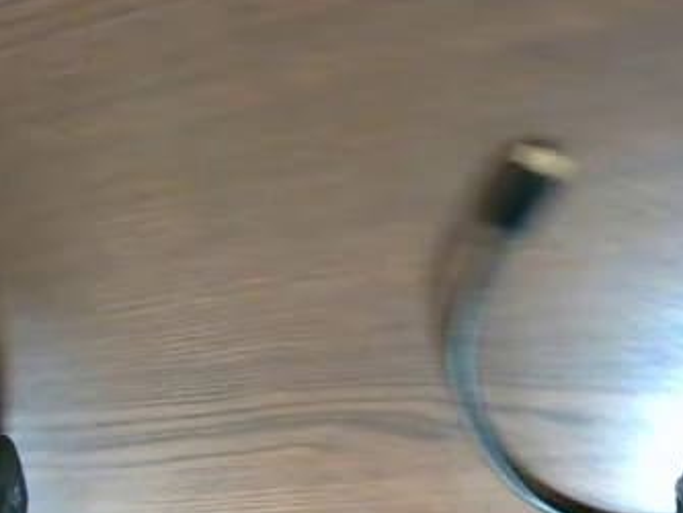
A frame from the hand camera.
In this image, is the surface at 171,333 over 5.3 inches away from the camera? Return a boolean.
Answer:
True
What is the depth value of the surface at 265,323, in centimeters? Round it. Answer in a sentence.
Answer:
From the lens, the surface at 265,323 is about 25 centimeters away.
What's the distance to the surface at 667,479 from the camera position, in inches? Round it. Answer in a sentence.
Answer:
Looking through the camera, the surface at 667,479 is about 9 inches away.
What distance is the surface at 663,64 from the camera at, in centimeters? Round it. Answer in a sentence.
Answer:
The camera sees the surface at 663,64 at a depth of 19 centimeters.
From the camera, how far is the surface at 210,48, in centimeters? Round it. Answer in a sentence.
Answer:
The surface at 210,48 is at a depth of 22 centimeters.
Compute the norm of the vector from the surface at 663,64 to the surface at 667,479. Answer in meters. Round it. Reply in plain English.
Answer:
Straight-line distance, the surface at 663,64 to the surface at 667,479: 0.14 meters.
